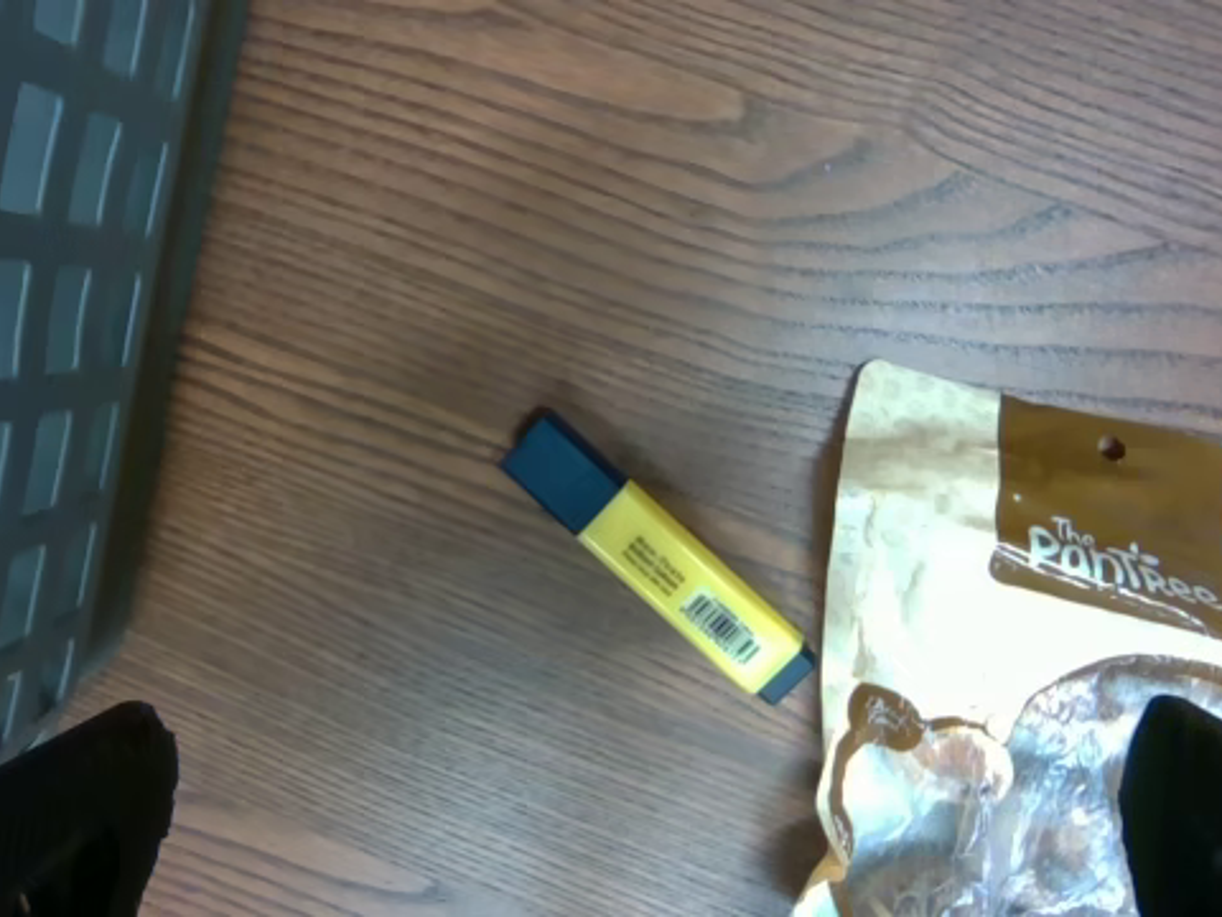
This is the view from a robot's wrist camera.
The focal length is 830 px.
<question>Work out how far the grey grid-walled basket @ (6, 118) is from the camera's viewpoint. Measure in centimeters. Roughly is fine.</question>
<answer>The grey grid-walled basket @ (6, 118) sits about 16 centimeters away.</answer>
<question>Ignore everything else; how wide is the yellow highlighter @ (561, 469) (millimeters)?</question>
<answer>The yellow highlighter @ (561, 469): about 24 millimeters.</answer>
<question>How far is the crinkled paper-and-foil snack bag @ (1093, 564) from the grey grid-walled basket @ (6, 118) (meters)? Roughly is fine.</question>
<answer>Straight line: 0.27 meters.</answer>
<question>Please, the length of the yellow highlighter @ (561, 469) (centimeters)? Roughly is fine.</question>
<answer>I'd guess 11 centimeters.</answer>
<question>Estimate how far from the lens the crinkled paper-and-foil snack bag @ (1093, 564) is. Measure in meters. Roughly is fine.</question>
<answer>0.22 meters from the camera.</answer>
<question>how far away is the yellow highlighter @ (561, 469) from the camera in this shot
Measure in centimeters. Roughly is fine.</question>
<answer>Close to 25 centimeters.</answer>
